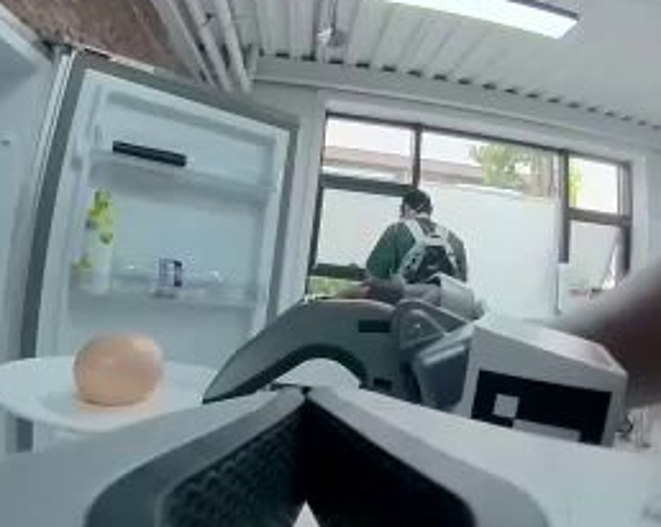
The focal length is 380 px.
Prompt: Estimate depth: the spot at pixel (78,277).
(a) 1.0 metres
(b) 1.9 metres
(c) 0.5 metres
(d) 0.3 metres
Response: c

Prompt: Estimate depth: the spot at pixel (618,200).
(a) 1.9 metres
(b) 3.7 metres
Response: b

Prompt: Estimate depth: the spot at pixel (636,44).
(a) 7.2 metres
(b) 2.2 metres
(c) 4.0 metres
(d) 1.2 metres
Response: b

Prompt: Estimate depth: the spot at pixel (111,226).
(a) 0.6 metres
(b) 0.9 metres
(c) 1.6 metres
Response: a

Prompt: Estimate depth: the spot at pixel (265,433). (in meters) A rough figure will do.
Response: 0.1 metres

Prompt: Estimate depth: the spot at pixel (616,267).
(a) 3.7 metres
(b) 11.7 metres
(c) 6.6 metres
Response: a

